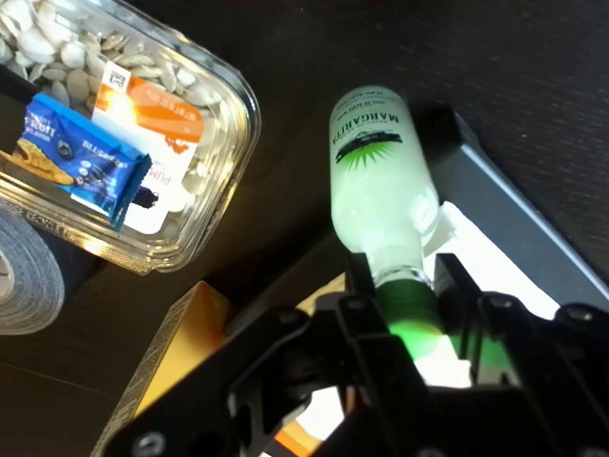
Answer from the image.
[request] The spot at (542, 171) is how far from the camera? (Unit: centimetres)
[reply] 29.3 centimetres
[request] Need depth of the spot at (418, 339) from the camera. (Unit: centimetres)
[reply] 14.4 centimetres
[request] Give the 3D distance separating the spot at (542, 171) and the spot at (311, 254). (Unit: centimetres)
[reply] 15.8 centimetres
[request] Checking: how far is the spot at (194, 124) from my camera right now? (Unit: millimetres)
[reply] 233 millimetres
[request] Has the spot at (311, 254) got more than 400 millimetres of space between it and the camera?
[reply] no
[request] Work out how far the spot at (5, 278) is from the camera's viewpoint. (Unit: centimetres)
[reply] 36.3 centimetres
